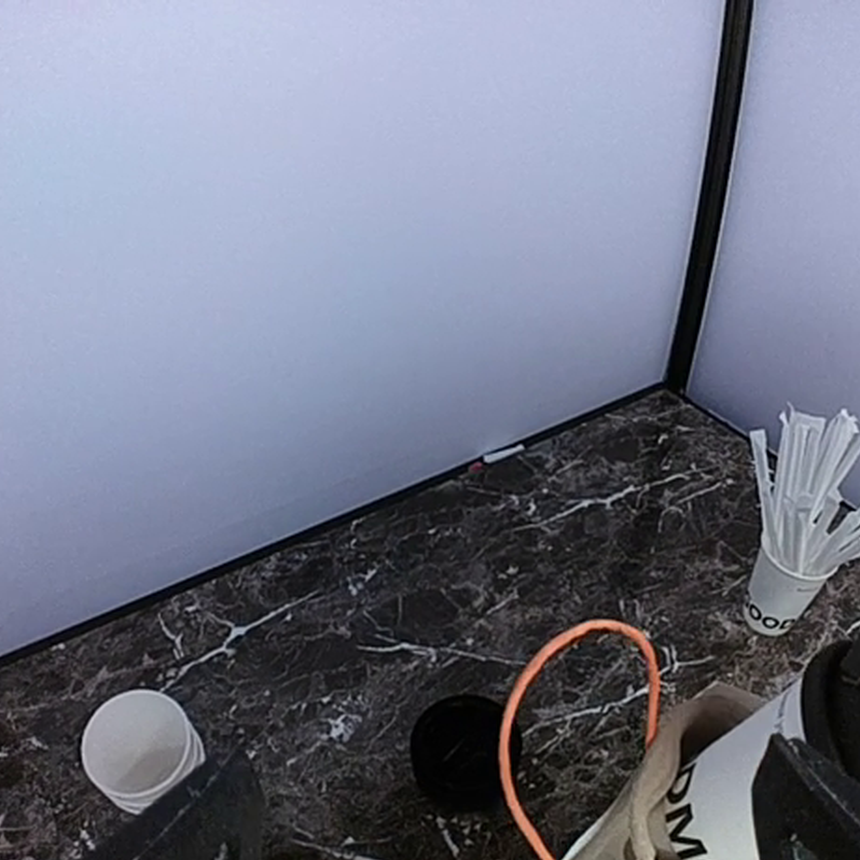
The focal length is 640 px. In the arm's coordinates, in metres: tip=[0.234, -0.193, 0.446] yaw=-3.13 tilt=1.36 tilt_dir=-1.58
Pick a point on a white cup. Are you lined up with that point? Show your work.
White cup: pixel (140, 745)
Going straight down, the gripper lands: below the picture
Offset right in the picture ≈ -0.243 m
Offset up in the picture ≈ 0.136 m
Picture right, in the arm's axes = (cos(yaw), sin(yaw)) = (cos(-3.13), sin(-3.13)) = (-1.000, -0.012)
Picture up, in the arm's axes = (-sin(yaw), cos(yaw)) = (0.012, -1.000)
Move = offset right × picture right + offset up × picture up = -0.243 × (-1.000, -0.012) + 0.136 × (0.012, -1.000) = (0.245, -0.133) m
Target = tip + move = (0.234, -0.193) + (0.245, -0.133) = (0.479, -0.326) m
Length of the move = √(0.245² + (-0.133)²) = 0.279 m
Lined up (within 0.02 m)? 0.279 ≥ 0.02, so no
